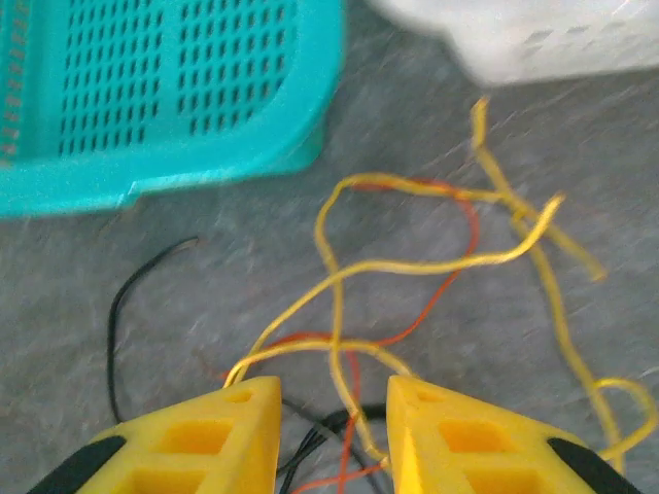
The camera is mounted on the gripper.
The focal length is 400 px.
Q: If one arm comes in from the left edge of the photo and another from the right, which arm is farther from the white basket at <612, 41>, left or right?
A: left
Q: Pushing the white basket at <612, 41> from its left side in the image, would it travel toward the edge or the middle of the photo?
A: the edge
